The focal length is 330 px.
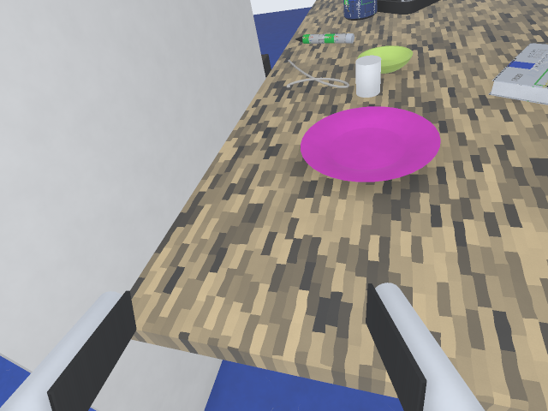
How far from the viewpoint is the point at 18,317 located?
509 mm

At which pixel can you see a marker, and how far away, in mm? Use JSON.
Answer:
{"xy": [327, 38], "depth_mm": 666}

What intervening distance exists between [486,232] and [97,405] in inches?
29.79

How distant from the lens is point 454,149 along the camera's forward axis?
364 mm

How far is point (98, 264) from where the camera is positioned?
647 mm

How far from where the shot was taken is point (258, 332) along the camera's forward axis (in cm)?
25.1

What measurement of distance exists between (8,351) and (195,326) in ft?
1.40

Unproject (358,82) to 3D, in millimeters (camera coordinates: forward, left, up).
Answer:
(478, -121, 177)

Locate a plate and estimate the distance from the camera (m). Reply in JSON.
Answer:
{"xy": [370, 144], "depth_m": 0.393}

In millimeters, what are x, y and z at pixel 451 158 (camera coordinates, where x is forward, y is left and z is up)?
(354, -189, 50)

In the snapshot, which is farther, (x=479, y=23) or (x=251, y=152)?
(x=479, y=23)

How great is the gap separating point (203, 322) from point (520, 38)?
25.08 inches

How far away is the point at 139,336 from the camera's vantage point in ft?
0.94

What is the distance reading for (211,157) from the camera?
1.05 m

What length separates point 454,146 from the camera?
1.206 feet

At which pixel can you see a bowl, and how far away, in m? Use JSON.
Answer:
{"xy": [390, 56], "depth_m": 0.555}

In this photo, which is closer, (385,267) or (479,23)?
(385,267)

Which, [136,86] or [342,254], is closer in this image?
[342,254]

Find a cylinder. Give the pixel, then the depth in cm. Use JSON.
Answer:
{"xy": [368, 76], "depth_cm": 46.3}

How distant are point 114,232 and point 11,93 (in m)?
0.30

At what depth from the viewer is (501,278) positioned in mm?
247
